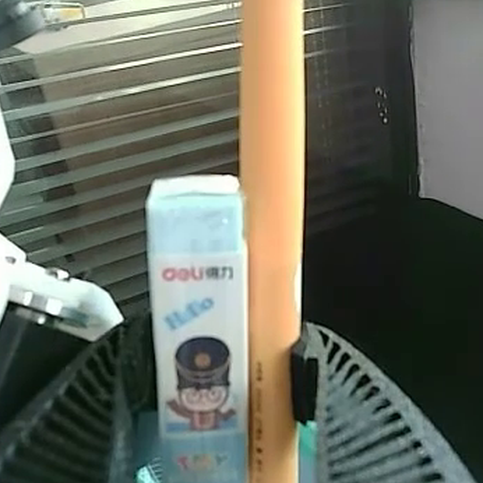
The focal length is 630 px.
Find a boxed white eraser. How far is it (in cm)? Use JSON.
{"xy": [193, 212], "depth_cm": 11.4}
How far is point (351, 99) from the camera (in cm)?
76.0
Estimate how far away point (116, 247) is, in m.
0.691
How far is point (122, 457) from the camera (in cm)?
9.7
